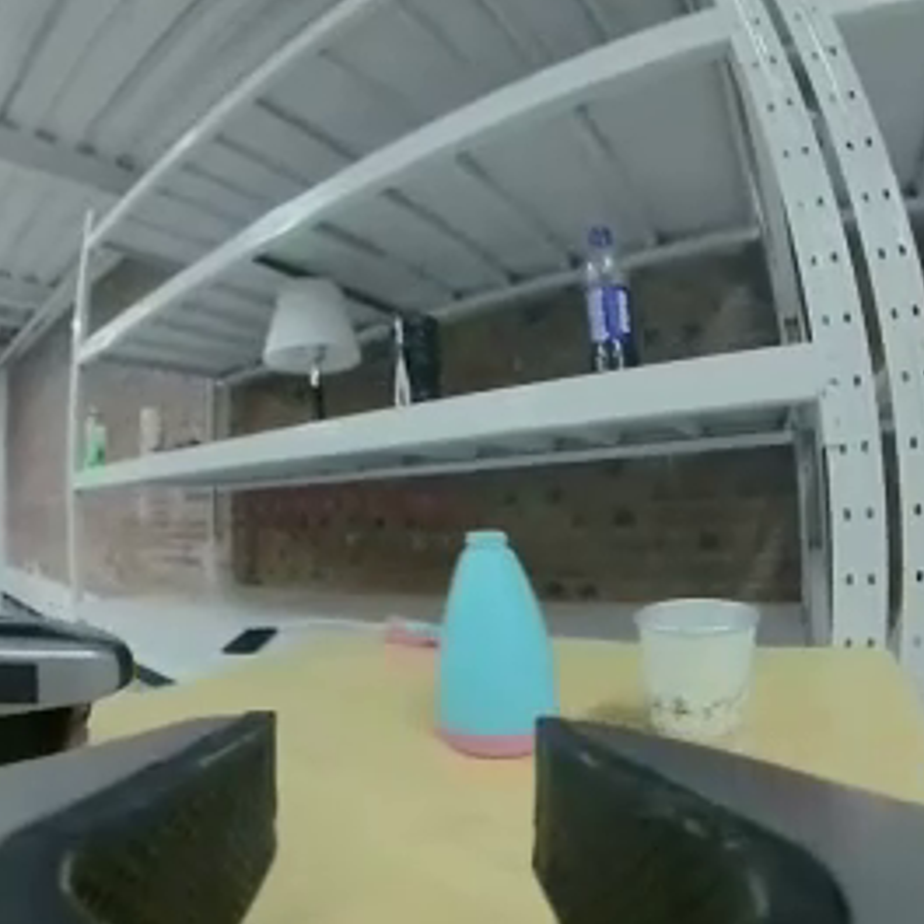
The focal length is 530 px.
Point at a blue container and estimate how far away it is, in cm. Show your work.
Position in the image: (495, 687)
Edge pixels: (497, 533), (497, 754)
Apparent size = 754 - 533 = 221 px
Real size ≈ 14.4 cm
Depth = focal length * real size / apparent size = 530 * 14.4 / 221 = 34.5 cm
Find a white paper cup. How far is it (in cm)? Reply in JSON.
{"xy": [694, 645], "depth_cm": 27.2}
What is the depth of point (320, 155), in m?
1.33
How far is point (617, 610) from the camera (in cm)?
108.2
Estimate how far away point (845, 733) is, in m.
0.27
